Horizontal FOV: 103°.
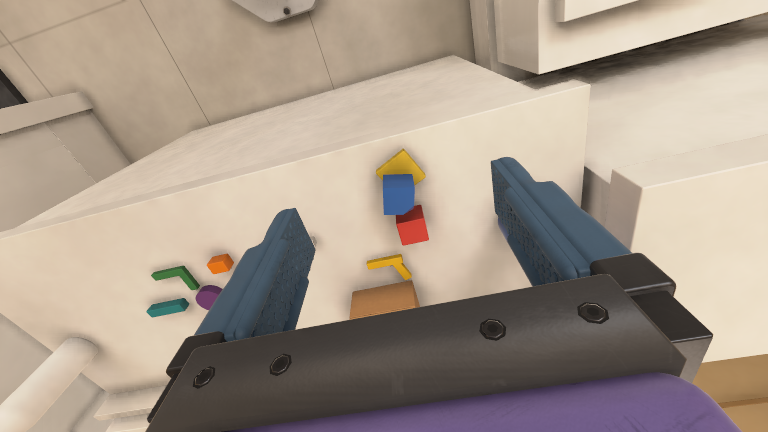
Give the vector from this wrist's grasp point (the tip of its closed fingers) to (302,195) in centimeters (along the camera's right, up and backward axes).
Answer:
(-12.5, 2.6, -29.6)

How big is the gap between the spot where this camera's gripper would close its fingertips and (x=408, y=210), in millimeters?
252

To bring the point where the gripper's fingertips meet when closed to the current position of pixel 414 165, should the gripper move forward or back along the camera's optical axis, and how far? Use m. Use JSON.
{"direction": "forward", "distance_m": 0.258}

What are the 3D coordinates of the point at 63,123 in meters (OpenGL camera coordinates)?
(-1.087, 0.314, -1.043)

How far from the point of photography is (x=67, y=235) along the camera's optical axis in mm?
488

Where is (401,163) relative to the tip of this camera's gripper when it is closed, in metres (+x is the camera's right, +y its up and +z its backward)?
(0.018, 0.067, -0.257)

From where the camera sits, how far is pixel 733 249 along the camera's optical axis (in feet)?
1.146

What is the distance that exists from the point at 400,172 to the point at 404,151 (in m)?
0.030

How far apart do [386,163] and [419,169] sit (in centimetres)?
4.5

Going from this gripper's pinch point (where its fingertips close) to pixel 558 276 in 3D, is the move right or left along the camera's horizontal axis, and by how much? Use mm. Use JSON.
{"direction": "right", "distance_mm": 45}

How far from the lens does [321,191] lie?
0.446 m

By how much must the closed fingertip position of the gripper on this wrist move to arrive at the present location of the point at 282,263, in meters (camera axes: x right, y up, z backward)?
(-0.048, -0.023, 0.026)

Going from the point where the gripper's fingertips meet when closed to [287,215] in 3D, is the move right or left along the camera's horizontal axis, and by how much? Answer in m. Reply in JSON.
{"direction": "left", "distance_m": 0.052}

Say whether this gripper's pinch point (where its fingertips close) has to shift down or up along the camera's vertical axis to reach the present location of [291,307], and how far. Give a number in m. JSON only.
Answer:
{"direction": "down", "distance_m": 0.041}

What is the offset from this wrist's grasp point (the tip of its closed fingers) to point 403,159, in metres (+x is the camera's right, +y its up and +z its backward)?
(0.020, 0.071, -0.254)

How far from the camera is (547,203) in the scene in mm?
101

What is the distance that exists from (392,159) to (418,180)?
0.047 metres

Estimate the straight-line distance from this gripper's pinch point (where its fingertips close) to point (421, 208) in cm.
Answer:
29.6

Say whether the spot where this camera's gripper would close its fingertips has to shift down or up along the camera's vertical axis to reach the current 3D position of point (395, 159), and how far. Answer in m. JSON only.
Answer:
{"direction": "up", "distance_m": 0.071}

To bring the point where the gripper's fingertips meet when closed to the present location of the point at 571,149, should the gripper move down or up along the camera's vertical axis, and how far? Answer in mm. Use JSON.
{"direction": "up", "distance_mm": 86}
